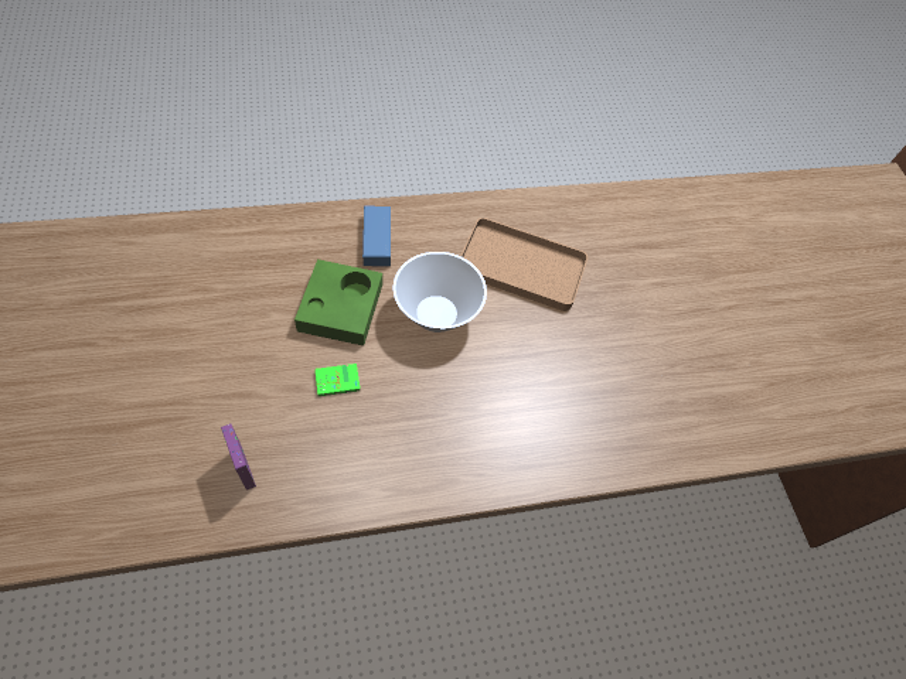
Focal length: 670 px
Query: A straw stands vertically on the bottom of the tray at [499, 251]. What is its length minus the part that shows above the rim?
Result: 17 millimeters
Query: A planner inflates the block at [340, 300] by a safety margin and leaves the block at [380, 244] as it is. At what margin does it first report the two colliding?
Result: 28 millimeters
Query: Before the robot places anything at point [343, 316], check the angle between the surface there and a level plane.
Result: 0°
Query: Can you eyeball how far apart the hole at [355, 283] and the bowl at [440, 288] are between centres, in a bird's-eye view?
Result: 131 millimeters
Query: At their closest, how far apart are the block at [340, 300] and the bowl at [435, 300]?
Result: 39 millimeters
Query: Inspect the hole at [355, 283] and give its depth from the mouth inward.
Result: 33 millimeters
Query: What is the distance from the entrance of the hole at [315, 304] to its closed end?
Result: 8 millimeters
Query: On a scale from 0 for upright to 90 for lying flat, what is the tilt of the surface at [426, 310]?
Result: 89°
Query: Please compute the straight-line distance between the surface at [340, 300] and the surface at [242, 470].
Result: 303 millimeters
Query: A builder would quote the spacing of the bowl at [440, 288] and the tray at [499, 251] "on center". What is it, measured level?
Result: 177 millimeters
